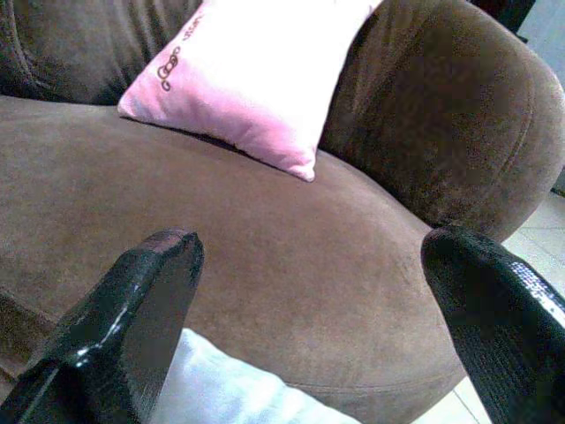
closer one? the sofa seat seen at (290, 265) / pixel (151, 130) the sofa seat seen at (290, 265)
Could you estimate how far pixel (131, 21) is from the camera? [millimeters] roughly 574 millimeters
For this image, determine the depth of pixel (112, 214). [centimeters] roughly 33.1 centimeters
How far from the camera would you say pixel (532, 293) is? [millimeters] roughly 67 millimeters
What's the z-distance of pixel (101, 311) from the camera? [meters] roughly 0.062 meters
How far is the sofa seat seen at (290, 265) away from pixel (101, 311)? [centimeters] roughly 29.3 centimeters
